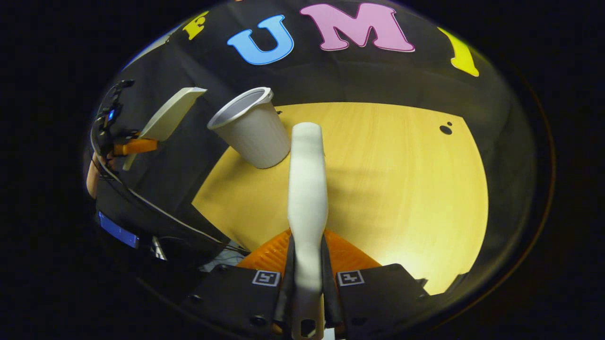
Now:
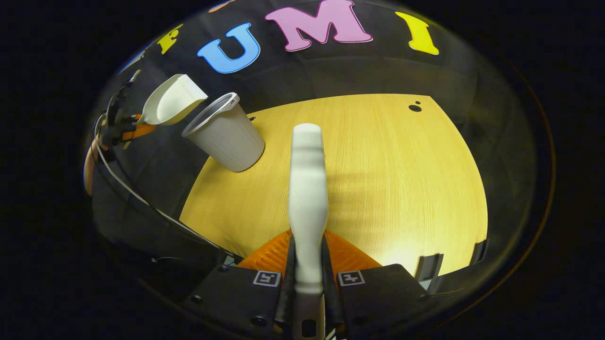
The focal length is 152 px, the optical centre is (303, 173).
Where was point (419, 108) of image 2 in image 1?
[450, 131]
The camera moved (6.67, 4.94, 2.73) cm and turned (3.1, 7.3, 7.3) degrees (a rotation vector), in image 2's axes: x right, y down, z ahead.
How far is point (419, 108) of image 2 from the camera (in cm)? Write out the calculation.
Match in image 1: (450, 131)
Lens distortion: too large to triangulate
Depth by eye ≈ 42.7 cm
